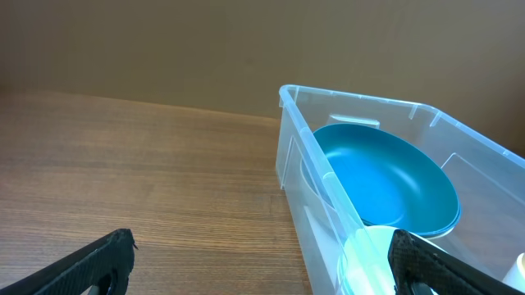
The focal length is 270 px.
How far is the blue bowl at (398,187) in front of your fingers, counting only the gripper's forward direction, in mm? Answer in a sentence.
The forward distance from the fingertips along the gripper's axis to the blue bowl at (398,187) is 259 mm.

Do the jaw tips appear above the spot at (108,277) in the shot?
Yes.

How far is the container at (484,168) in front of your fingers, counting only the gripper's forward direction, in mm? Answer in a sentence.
The forward distance from the fingertips along the gripper's axis to the container at (484,168) is 227 mm.

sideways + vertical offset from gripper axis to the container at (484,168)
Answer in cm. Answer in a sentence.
The sideways and vertical offset from the gripper's axis to the container at (484,168) is 28.9 cm to the right and 10.2 cm down.

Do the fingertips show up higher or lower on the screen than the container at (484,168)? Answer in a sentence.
In the shot, the fingertips appear lower than the container at (484,168).

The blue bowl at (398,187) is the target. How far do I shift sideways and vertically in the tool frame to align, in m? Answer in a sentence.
The alignment correction needed for the blue bowl at (398,187) in gripper coordinates is 0.202 m to the right and 0.154 m down.

